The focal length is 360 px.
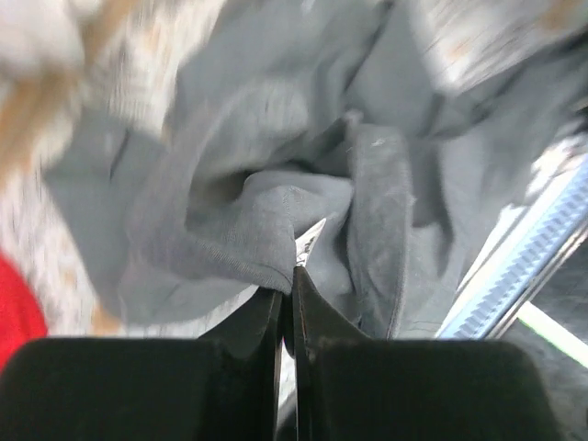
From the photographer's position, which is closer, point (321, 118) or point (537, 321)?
point (321, 118)

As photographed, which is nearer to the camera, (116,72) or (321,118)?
(321,118)

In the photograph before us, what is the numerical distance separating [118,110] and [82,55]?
0.395ft

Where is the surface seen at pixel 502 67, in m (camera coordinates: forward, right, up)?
(0.398, 0.233, 0.179)

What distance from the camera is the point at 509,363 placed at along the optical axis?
33 millimetres

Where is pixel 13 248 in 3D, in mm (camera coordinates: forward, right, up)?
(429, -344, -28)

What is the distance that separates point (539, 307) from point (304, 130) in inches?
13.42

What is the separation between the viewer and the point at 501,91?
399 mm

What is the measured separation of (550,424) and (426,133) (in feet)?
1.295

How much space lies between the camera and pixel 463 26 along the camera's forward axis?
0.397 meters

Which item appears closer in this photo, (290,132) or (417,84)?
(290,132)

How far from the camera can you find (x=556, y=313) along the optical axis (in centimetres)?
41.3

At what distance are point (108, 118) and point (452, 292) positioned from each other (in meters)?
0.408

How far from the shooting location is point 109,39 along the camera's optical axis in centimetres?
40.5

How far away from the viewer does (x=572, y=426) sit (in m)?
0.423

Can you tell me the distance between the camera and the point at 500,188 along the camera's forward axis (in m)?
0.370

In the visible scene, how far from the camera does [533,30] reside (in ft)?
1.295
